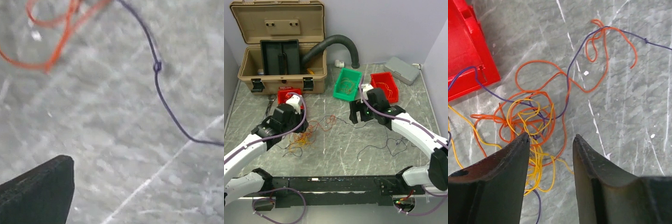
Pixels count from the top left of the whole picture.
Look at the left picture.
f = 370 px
Work out how far the spot at pixel (202, 107) is from the camera's viewpoint. Round it. Write numbers in words.
Answer: Twenty-six centimetres
Please compute the straight-line distance between the spot at pixel (205, 180) and the spot at pixel (156, 21). Round it. Write numbers in words.
Answer: Twelve centimetres
What's the depth to the spot at pixel (73, 112)? Round it. Write numbers in words.
Answer: Thirty centimetres
How much distance separates the camera from the spot at pixel (157, 164)? Round it. Write numbers in words.
Answer: Twenty-seven centimetres
Estimate depth: the spot at pixel (156, 21). Round it. Write numbers in words.
Answer: Twenty-seven centimetres
What distance separates the spot at pixel (157, 164) from the spot at pixel (132, 129)? Round it. Write numbers in words.
Answer: Three centimetres
How far does the spot at pixel (214, 117) lie from the point of view of this shot? Round it. Write numbers in words.
Answer: Twenty-six centimetres
Tell me how far into the scene the spot at pixel (132, 129) sits, measured from the camera. Round it. Write numbers in words.
Answer: Twenty-eight centimetres
